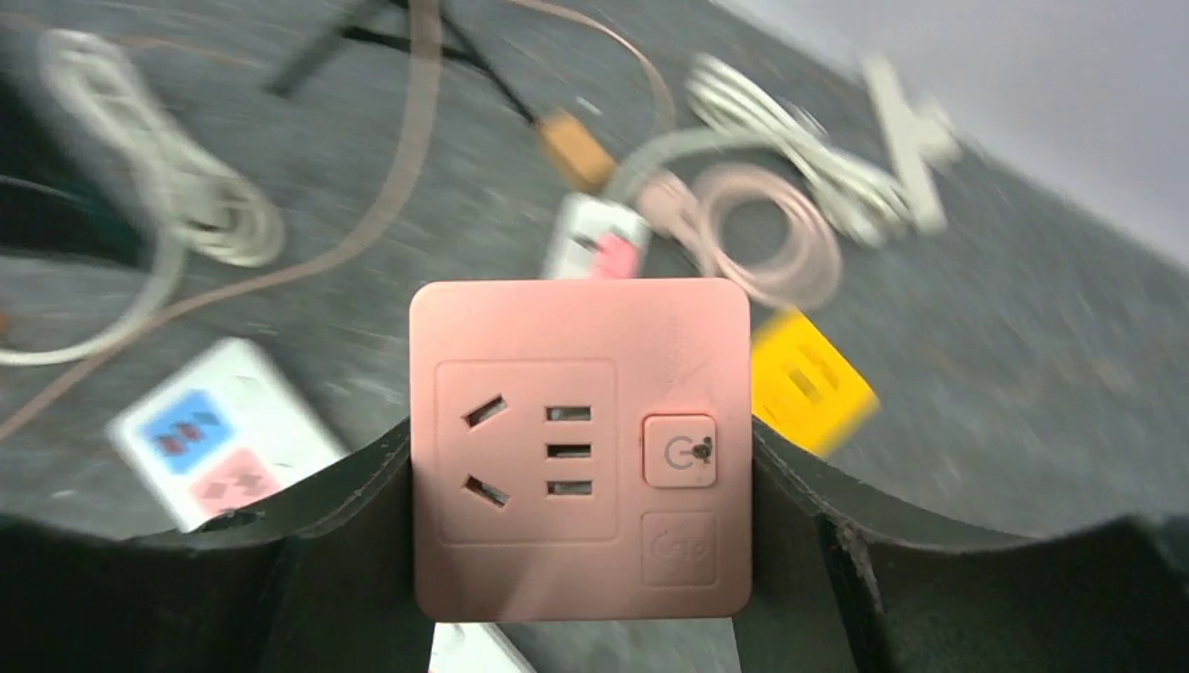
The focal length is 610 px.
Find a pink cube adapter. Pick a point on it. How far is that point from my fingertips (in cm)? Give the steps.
Where the fingertips would meet: at (585, 407), depth: about 15.0 cm
Pink cube adapter: at (579, 377), depth: about 10.5 cm
Forward = object depth - fingertip depth = 10.5 - 15.0 = -4.5 cm
Right of the fingertips: about 0.0 cm
Down from the fingertips: about -1.0 cm
Straight-line distance = sqrt(forward^2 + right^2 + down^2) = sqrt((-4.5)^2 + 0.0^2 + (-1.0)^2) = 4.6 cm
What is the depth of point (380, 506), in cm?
9.0
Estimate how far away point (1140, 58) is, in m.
0.384
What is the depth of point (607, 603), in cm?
10.4
